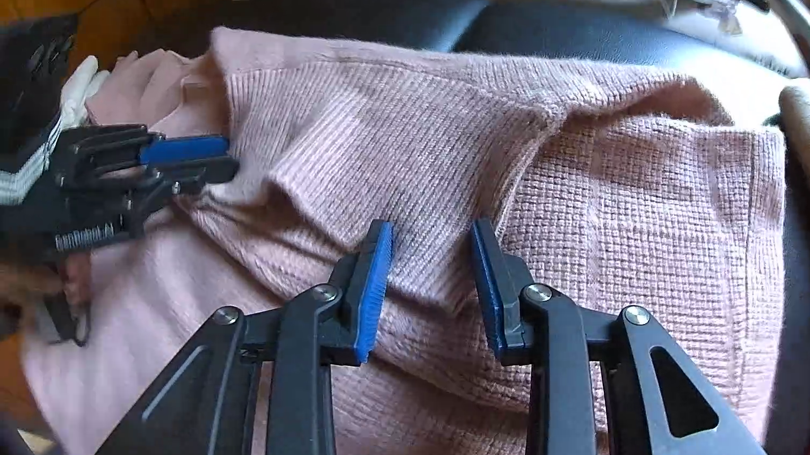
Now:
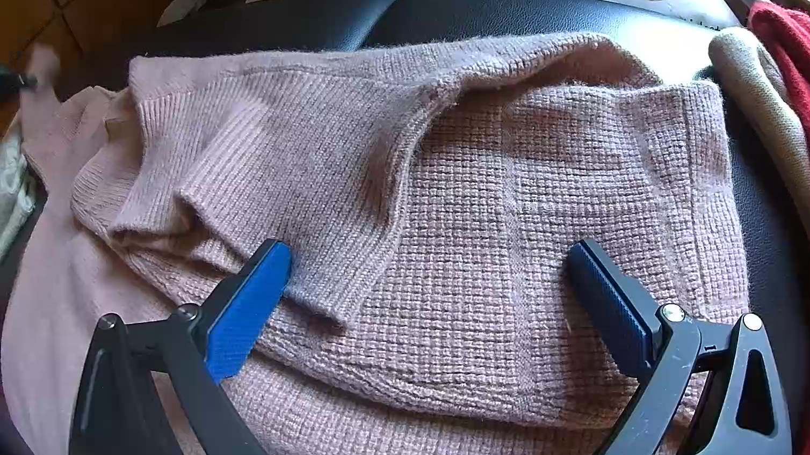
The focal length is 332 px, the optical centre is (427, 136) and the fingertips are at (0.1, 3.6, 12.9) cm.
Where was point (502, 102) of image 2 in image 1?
[596, 126]
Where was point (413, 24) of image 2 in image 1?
[503, 32]
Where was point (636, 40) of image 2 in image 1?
[713, 78]
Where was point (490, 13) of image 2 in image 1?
[577, 31]
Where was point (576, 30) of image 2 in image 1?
[662, 63]
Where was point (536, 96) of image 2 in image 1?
[627, 124]
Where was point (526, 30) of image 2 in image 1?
[614, 56]
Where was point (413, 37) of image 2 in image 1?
[507, 46]
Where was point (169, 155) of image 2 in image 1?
[255, 133]
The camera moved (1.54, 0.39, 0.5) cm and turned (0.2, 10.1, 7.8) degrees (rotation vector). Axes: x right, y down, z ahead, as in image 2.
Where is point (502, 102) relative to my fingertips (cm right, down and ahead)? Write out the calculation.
In image 1: (596, 126)
Lens distortion: too large to triangulate
Depth by eye ≈ 13.9 cm
Right of the camera = (x − centre x) × depth / focal length = (502 − 427) × 13.9 / 332 = 3.1 cm
Down from the camera = (y − centre y) × depth / focal length = (102 − 136) × 13.9 / 332 = -1.4 cm
From the fingertips = (right, down, depth) − fingertips = (3.1, -1.4, 13.9) − (0.1, 3.6, 12.9) = (3.0, -5.0, 1.0) cm
Would the fingertips close on that exact spot? no
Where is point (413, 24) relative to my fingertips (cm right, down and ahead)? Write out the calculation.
In image 1: (503, 32)
Lens distortion: too large to triangulate
Depth by eye ≈ 25.6 cm
Right of the camera ≈ -1.1 cm
Down from the camera ≈ -9.0 cm
From the fingertips = (right, down, depth) − fingertips = (-1.1, -9.0, 25.6) − (0.1, 3.6, 12.9) = (-1.2, -12.6, 12.7) cm
Would the fingertips close on that exact spot? no
